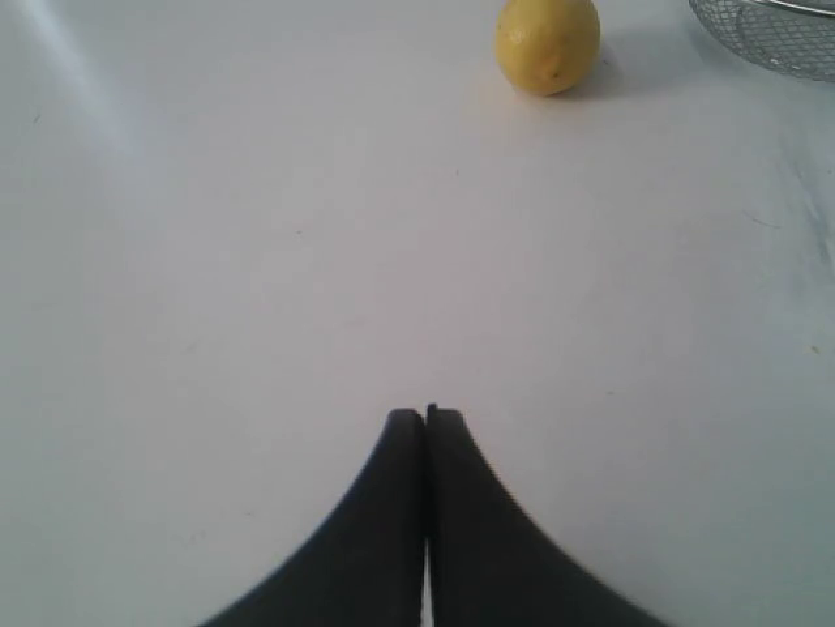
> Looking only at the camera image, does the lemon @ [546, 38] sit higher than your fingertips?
Yes.
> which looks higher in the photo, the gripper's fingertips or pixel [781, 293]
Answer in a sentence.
In the photo, pixel [781, 293] appears higher than the gripper's fingertips.
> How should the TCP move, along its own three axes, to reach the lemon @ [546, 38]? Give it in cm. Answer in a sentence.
The gripper-frame move from the fingertips to the lemon @ [546, 38] is 6.3 cm to the right, 7.4 cm up and 24.2 cm forward.
